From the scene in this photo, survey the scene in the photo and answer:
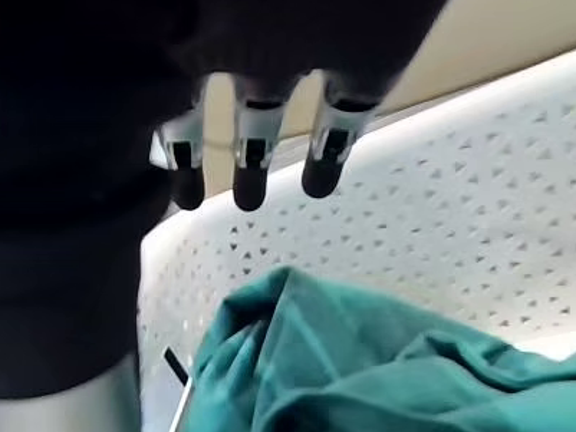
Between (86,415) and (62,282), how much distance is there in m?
0.02

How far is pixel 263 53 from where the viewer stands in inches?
2.59

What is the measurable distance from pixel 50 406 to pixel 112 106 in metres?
0.04

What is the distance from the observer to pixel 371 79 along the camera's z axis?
88 millimetres

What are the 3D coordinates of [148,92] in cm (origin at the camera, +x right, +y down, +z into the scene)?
(-1.6, -1.4, 5.0)

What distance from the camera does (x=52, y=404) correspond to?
0.06 metres

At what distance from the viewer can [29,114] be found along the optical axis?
1.63 inches

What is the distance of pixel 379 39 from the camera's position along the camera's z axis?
0.07 m

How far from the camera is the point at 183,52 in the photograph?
5.3 centimetres

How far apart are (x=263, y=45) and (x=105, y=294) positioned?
0.04m

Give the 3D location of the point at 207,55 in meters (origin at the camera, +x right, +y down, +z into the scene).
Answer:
(-0.011, -0.022, 0.061)

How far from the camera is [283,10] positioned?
2.22 inches

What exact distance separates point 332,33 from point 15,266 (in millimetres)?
51

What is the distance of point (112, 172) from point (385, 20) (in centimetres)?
4.5

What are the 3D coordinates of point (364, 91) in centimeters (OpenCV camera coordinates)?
(1.5, -2.6, 9.7)

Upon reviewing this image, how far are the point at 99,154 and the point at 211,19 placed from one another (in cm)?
2.1

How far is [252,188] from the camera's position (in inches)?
6.58

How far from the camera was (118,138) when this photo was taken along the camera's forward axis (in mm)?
49
